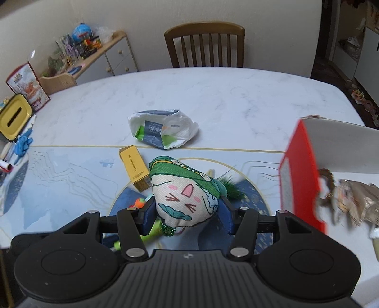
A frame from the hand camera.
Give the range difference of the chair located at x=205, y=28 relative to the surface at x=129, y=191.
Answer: by 51.1 centimetres
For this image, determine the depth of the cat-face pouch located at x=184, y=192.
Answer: I'd say 12.7 centimetres.
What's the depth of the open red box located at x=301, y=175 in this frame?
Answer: Roughly 16.5 centimetres from the viewpoint.
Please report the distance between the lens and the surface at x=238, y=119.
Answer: 33.2 centimetres, roughly.
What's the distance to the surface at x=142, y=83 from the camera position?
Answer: 47.0 centimetres.
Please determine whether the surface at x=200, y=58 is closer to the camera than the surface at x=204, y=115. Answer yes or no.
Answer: no
